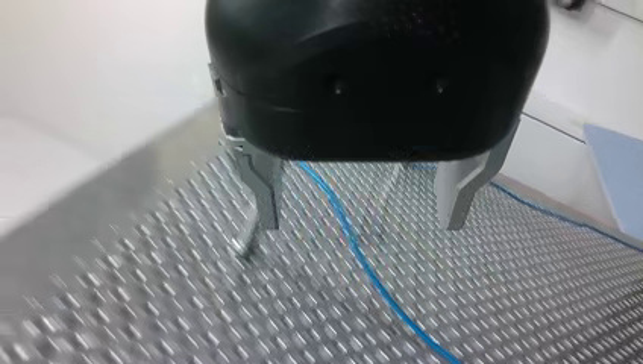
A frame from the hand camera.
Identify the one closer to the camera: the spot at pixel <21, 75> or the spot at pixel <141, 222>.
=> The spot at pixel <141, 222>
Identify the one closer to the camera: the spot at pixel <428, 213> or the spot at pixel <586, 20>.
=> The spot at pixel <428, 213>
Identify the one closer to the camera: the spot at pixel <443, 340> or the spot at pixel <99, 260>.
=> The spot at pixel <99, 260>
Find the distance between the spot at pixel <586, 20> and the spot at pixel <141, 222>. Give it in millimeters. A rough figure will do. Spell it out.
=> One thousand two hundred eighty-three millimetres
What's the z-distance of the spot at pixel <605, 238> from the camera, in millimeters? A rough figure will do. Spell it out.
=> Seven hundred twenty-one millimetres
